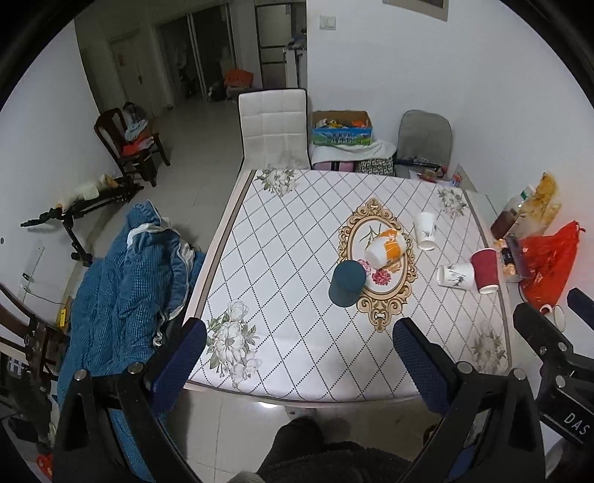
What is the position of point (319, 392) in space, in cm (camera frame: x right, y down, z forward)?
(4.1, 27.4, 38.5)

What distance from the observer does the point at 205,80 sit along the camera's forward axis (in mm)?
3130

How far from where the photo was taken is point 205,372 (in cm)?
40.5

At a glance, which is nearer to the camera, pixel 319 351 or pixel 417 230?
pixel 319 351

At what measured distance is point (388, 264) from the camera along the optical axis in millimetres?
514

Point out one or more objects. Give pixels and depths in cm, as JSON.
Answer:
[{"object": "blue blanket", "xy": [123, 294], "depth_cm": 74.6}, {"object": "upside-down red cup", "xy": [485, 270], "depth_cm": 45.7}, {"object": "grey chair", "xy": [423, 141], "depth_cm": 116.8}, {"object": "teal cup", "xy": [347, 282], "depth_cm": 41.5}, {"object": "white chair", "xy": [273, 126], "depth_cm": 118.8}, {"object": "patterned table", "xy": [290, 238], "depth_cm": 59.7}]

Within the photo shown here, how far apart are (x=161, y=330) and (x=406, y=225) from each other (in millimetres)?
1049

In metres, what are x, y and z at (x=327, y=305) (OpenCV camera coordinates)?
(0.064, 0.118, 0.491)

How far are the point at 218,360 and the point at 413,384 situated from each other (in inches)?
16.39

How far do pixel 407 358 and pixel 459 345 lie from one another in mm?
492

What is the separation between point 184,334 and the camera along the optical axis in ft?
0.280

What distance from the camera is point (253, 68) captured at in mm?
2858

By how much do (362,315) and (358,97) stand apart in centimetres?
125.8

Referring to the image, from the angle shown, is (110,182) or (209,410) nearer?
(209,410)

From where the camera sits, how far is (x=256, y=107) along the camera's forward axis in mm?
1089

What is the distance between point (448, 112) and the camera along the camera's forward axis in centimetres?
100.6

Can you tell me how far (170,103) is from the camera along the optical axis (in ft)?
10.580

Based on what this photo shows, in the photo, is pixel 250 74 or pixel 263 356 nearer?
pixel 263 356
